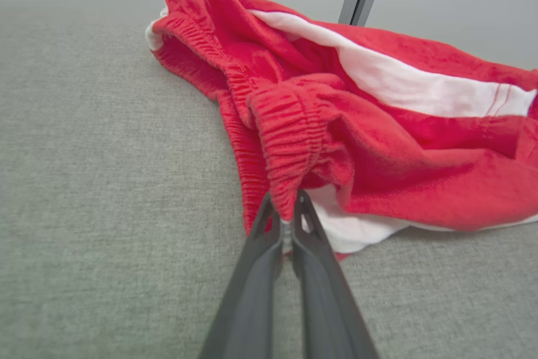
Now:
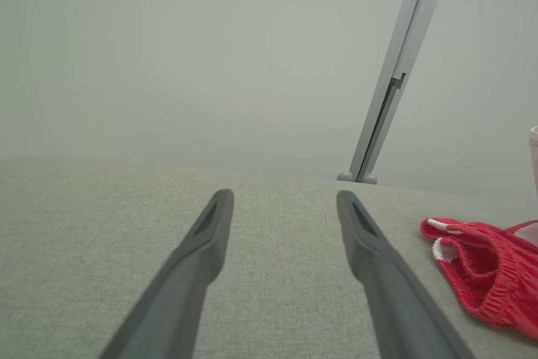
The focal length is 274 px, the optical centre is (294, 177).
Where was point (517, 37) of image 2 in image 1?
out of view
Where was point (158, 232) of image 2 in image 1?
[79, 67]
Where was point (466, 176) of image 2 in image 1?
[465, 42]
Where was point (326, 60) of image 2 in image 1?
out of view
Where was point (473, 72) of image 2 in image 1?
out of view
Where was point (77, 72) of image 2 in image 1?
out of view
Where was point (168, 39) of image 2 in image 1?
out of view
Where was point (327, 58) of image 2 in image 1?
out of view
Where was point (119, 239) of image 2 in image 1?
[25, 74]
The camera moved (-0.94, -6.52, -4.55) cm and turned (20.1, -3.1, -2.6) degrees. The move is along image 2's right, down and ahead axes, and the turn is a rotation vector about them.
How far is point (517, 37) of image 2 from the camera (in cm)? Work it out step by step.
In image 1: out of view, so can't triangulate
Depth ~ 58.7 cm
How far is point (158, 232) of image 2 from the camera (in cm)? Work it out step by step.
In image 1: (79, 67)
Lens distortion: too large to triangulate
Depth ~ 25.4 cm
